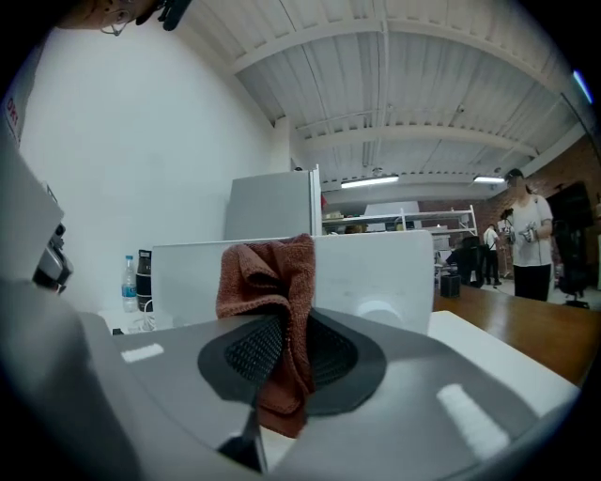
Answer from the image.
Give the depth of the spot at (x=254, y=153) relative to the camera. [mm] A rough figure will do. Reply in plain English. Maybe 1273mm.
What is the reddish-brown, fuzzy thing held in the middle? A cloth or small towel
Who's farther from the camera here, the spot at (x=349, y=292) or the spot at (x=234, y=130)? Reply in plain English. The more distant is the spot at (x=234, y=130).
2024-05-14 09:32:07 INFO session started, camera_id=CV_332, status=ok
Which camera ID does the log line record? The log line records the camera ID as CV_332.
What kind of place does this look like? An indoor workshop or lab
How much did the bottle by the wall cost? Can't tell from the photo
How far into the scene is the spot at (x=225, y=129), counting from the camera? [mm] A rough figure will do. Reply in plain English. Looks like 912mm.
